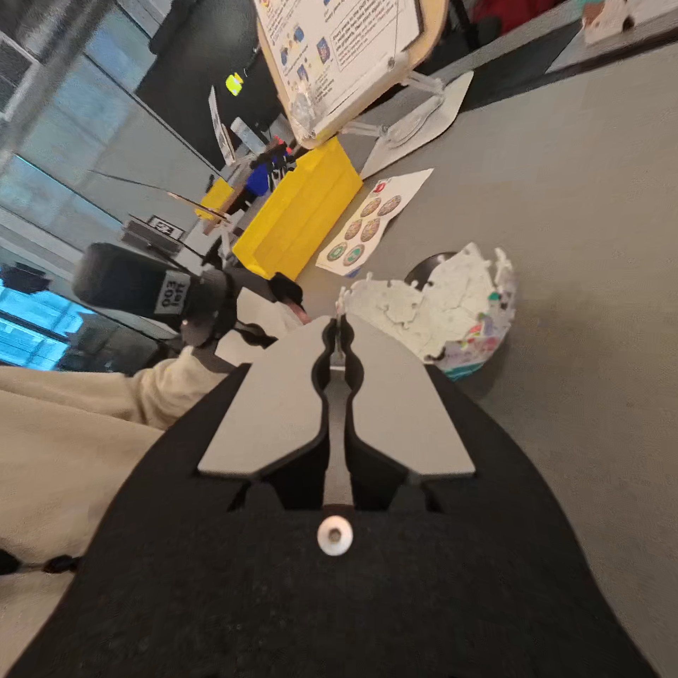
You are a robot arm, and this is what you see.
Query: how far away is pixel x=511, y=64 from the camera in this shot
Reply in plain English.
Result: In this image, the depth of pixel x=511, y=64 is roughly 17.1 inches.
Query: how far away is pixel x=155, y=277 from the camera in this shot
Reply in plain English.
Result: Pixel x=155, y=277 is at a depth of 8.8 inches.
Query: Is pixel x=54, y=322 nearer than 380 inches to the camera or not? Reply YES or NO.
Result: YES
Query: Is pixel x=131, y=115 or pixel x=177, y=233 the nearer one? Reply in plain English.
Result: Out of pixel x=131, y=115 and pixel x=177, y=233, closest to the camera is pixel x=177, y=233.
